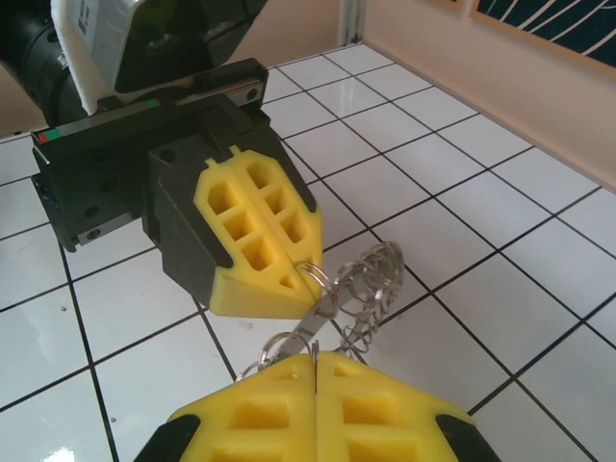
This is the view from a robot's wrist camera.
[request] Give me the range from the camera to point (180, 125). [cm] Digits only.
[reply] 14
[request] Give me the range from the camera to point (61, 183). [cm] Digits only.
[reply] 12
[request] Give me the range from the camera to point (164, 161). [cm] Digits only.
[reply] 13
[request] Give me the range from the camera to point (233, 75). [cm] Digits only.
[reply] 17
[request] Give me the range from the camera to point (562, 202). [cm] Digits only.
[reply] 46
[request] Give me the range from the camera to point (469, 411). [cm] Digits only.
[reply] 30
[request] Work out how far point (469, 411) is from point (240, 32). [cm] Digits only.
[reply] 31
